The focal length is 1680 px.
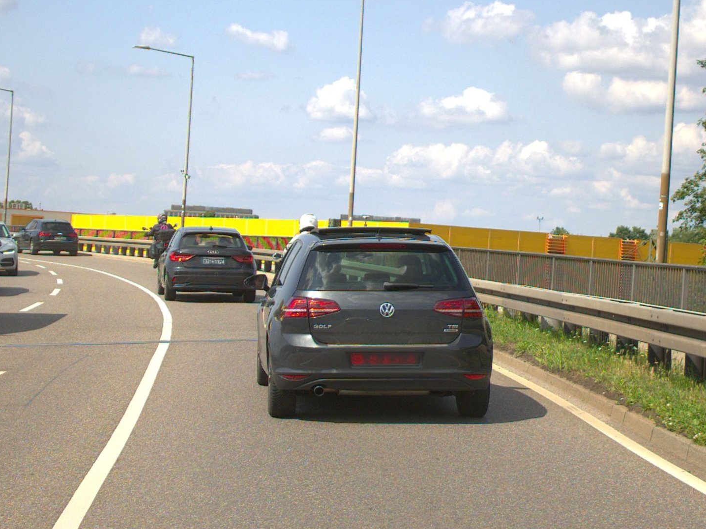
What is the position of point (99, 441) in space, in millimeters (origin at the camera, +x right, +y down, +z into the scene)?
(-1761, 1221, 11728)

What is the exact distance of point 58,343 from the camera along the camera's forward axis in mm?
20653

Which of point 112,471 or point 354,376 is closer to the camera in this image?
point 112,471

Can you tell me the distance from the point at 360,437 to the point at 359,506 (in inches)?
114

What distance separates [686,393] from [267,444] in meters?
3.49

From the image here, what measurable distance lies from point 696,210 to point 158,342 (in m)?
11.7

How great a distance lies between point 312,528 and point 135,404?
580 cm

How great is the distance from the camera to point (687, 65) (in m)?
26.5

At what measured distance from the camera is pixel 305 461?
10.8m

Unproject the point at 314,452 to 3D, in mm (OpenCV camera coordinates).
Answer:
(-257, 1253, 11304)

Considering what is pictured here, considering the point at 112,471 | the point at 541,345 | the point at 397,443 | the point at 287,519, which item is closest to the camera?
the point at 287,519

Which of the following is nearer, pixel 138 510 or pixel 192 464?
pixel 138 510

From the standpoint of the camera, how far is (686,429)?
37.3 feet

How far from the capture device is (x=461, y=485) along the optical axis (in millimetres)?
9952

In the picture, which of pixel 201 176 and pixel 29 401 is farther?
pixel 201 176

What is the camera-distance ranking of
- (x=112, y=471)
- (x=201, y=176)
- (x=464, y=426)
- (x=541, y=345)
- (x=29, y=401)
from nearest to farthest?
(x=112, y=471), (x=464, y=426), (x=29, y=401), (x=541, y=345), (x=201, y=176)

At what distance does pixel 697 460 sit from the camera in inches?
424

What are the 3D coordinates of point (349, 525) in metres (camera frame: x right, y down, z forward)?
(-0.02, 1.33, 8.61)

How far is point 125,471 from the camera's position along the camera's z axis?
33.9ft

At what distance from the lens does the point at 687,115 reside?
86.9 feet

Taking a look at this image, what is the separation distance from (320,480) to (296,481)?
0.47 ft

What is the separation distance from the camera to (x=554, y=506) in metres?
9.21

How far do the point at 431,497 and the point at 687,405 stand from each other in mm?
3123
